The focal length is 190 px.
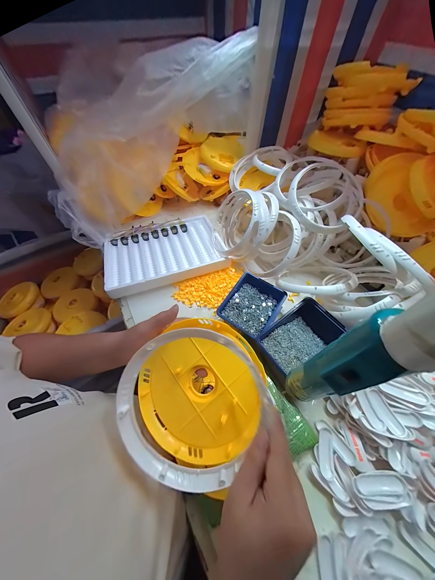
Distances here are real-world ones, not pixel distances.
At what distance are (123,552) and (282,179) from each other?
0.726 metres

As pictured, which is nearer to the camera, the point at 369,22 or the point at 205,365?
the point at 205,365

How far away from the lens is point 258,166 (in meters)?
0.573

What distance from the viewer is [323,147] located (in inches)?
24.49

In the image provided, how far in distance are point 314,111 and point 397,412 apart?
0.892 meters

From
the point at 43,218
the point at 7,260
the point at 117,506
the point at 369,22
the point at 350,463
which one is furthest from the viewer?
the point at 43,218

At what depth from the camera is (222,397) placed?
26.7cm

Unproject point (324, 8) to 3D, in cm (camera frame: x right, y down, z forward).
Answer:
(26.5, -69.9, 46.7)

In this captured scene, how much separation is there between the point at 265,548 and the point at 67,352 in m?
0.336

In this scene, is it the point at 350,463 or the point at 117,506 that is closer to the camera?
the point at 117,506

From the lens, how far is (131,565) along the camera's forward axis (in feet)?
0.582

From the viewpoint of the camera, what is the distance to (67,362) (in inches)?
11.52

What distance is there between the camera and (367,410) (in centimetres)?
32.9

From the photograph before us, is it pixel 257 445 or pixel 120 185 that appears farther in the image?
pixel 120 185

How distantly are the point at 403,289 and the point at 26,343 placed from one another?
67.9 centimetres

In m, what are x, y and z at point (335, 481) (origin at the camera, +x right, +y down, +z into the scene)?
(0.191, 0.310, 0.304)

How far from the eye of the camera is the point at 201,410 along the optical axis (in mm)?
268

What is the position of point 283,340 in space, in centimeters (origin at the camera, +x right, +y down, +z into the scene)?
(14.4, 11.0, 40.7)

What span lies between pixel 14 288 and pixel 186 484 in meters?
1.118

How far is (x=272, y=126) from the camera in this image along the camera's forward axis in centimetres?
61.8

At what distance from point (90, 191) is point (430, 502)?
1023 millimetres

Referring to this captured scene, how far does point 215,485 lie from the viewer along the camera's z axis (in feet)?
0.713

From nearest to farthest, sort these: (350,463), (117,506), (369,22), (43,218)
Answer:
(117,506) < (350,463) < (369,22) < (43,218)
